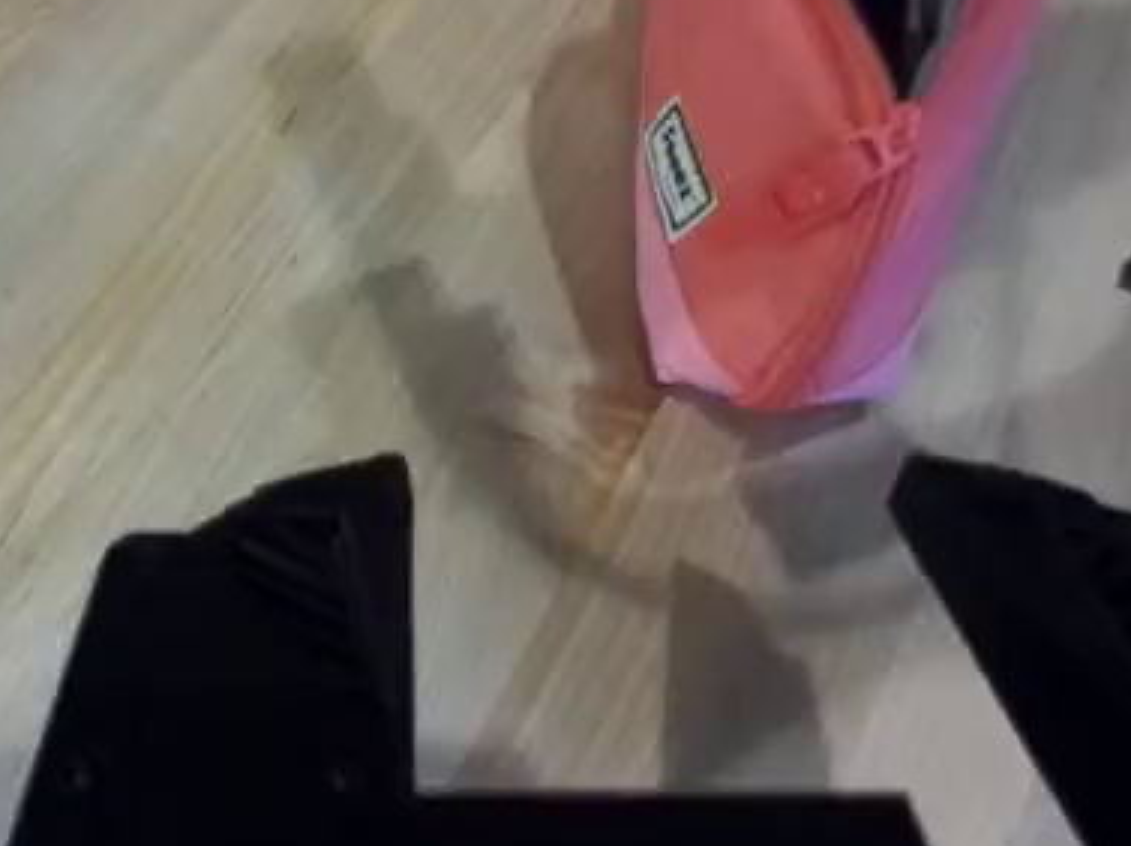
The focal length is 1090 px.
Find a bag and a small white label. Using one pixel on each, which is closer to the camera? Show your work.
Bag: pixel (808, 169), depth ≈ 27.0 cm
Small white label: pixel (673, 166), depth ≈ 31.5 cm
Compare the depths: 27.0 < 31.5
Closer: bag
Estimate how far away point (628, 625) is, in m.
0.304
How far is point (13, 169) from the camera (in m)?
0.330
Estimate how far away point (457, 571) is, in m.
0.303
